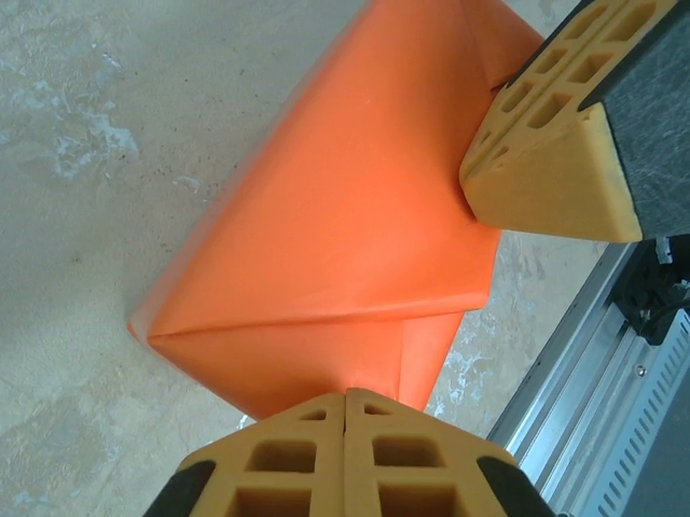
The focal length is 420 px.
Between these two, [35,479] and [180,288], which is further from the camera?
[35,479]

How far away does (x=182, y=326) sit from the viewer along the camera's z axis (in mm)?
83

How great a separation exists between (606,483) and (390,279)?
0.36 metres

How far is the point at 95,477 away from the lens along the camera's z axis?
0.654 ft

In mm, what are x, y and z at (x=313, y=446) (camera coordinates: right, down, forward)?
(-5, 32, 71)

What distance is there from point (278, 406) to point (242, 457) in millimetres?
28

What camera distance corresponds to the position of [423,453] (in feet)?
0.24

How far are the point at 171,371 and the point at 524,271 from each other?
269 millimetres

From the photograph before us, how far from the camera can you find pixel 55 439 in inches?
7.69

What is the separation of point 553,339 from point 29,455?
1.151ft

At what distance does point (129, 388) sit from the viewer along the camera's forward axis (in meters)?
0.21

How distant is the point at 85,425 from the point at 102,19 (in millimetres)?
217

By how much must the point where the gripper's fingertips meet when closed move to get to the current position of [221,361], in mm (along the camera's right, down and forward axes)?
(-25, -12, -7)

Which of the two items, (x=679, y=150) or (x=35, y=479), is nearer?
(x=679, y=150)

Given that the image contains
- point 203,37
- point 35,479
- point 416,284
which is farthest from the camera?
point 203,37

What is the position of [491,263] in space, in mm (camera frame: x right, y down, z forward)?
(43, 2, 120)

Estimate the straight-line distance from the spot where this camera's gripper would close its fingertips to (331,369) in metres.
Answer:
0.009

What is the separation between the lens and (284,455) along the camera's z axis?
73mm

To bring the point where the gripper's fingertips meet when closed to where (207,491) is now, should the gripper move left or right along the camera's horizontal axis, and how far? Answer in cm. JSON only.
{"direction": "left", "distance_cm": 1.9}

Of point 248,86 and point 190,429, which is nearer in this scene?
point 190,429

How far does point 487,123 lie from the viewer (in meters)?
0.12

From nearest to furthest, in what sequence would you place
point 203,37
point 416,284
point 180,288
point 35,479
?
point 180,288
point 416,284
point 35,479
point 203,37

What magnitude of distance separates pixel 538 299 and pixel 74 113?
0.34 metres

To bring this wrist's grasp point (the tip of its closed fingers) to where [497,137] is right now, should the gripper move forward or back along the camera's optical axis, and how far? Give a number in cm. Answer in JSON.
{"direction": "forward", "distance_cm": 1.9}

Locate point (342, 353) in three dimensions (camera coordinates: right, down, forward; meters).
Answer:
(0.000, 0.023, 0.097)

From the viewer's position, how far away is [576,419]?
337 millimetres

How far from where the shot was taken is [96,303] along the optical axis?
21.1cm
